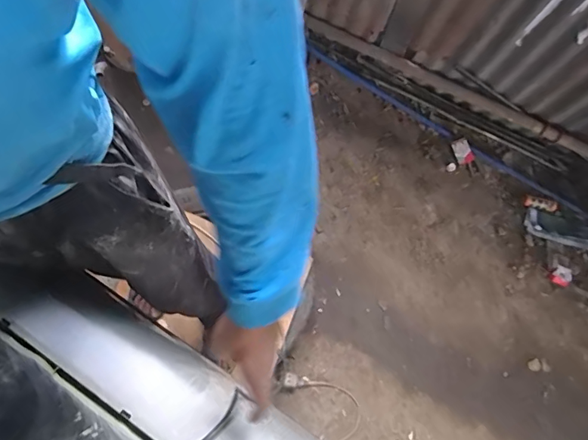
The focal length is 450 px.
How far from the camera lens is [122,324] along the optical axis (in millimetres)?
667

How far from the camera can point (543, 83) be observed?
152.8 centimetres

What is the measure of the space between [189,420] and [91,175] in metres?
0.31

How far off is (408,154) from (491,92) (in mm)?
365

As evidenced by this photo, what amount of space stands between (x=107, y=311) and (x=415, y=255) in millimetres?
1192

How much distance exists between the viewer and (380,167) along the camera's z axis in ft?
5.40

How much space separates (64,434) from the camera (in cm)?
45.8

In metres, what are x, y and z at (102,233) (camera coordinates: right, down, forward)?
(-0.245, 0.017, 0.572)

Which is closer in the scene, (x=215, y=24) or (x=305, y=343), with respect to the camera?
(x=215, y=24)

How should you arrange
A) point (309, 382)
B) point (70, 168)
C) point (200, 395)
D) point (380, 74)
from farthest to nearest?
point (380, 74) → point (309, 382) → point (200, 395) → point (70, 168)

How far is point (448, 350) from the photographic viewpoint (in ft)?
5.14

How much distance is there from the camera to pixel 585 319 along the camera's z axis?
1.66 m

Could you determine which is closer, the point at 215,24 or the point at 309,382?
the point at 215,24

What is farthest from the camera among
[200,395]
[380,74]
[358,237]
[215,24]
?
[380,74]

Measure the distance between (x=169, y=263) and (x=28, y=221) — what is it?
0.23 m

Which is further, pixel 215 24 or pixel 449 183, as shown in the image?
pixel 449 183

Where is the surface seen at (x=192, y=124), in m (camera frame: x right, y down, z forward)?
(-0.073, -0.069, 0.325)

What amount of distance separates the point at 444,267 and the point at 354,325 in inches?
15.65

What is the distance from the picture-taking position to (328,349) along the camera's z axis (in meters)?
1.48

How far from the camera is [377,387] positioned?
1.49 metres

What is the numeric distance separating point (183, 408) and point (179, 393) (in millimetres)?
24

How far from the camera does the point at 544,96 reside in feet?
5.15

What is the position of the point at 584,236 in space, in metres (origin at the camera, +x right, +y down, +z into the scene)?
(1.076, 0.058, 1.734)
